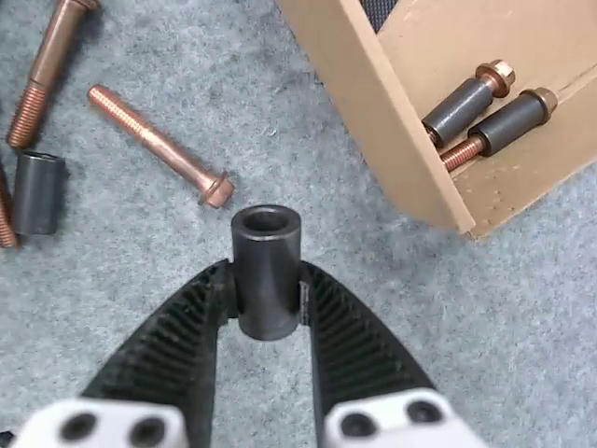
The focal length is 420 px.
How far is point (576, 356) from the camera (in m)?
0.28
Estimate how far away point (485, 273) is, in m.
0.25
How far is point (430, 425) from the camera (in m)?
0.08
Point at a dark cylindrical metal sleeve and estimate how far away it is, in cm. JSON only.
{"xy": [267, 245], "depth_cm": 11.5}
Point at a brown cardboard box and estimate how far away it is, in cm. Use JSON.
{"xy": [373, 121], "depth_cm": 17.4}
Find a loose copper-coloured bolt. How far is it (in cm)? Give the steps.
Position in the image: (161, 146)
Edges: (88, 96), (228, 198)
Size in the image = √((228 − 88)² + (198 − 96)²) = 173 px
Actual size ≈ 7.4 cm
Depth = focal length × actual size / size in the image = 420 × 7.4 / 173 = 18.0 cm
